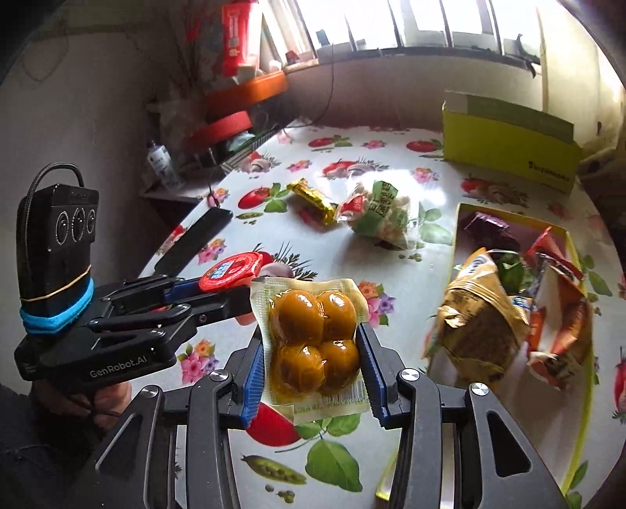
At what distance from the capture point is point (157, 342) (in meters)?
0.088

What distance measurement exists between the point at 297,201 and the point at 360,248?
0.497ft

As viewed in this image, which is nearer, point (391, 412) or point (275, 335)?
point (391, 412)

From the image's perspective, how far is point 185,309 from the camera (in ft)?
0.382

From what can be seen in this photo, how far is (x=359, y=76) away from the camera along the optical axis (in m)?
0.529

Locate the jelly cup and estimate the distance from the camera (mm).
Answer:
(231, 272), 149 mm

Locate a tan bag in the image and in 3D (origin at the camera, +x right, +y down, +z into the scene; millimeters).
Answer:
(477, 313), at (98, 28, 117)

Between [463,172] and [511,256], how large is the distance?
0.759 feet

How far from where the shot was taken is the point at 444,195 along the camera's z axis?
0.290 m

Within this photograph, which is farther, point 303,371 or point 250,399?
point 303,371

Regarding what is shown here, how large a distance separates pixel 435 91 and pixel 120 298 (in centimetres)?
74.1

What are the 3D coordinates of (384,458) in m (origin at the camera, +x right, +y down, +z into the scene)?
(0.052, 0.137, 0.125)

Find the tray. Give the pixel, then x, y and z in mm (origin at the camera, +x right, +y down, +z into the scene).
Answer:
[458,219], at (153, -49, 216)

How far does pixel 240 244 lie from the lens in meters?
0.333

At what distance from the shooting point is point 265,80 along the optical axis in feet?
1.839

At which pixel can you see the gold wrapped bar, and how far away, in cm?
(313, 200), 32.6 cm

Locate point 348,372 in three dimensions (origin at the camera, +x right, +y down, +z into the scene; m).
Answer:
(0.016, 0.047, 0.099)

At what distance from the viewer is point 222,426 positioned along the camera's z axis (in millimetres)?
62

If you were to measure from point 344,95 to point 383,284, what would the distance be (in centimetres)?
66.1

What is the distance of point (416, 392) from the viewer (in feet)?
0.216

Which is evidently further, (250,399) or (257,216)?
(257,216)
